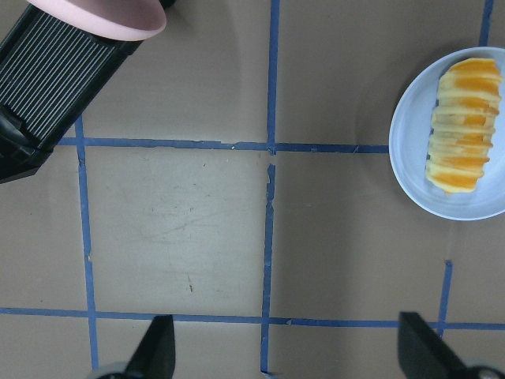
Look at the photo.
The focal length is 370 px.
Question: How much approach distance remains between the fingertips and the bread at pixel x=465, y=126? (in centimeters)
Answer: 25.1 centimetres

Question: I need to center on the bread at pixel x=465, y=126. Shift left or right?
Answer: right

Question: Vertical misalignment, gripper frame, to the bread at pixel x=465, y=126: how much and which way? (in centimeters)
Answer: 10.0 centimetres up

